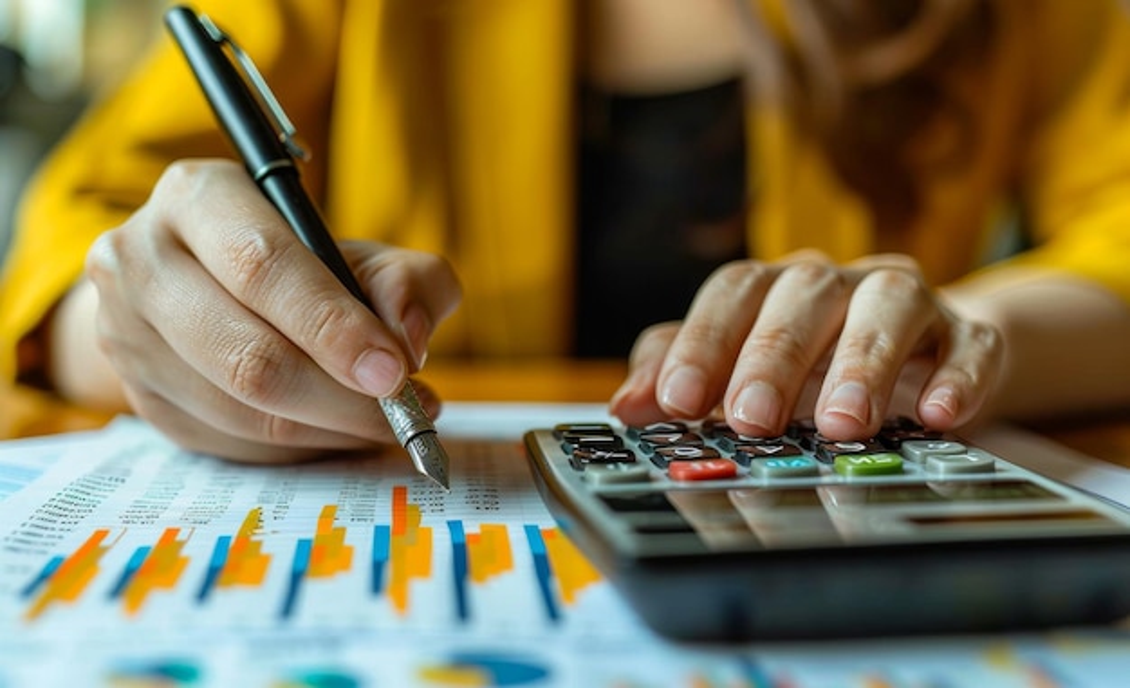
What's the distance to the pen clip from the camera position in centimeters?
I'd say 37.4 centimeters.
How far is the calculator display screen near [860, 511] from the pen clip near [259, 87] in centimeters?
About 17.8 centimeters.
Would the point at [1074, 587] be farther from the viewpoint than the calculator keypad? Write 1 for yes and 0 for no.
0
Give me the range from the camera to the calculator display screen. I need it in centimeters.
The calculator display screen sits about 27.8 centimeters away.
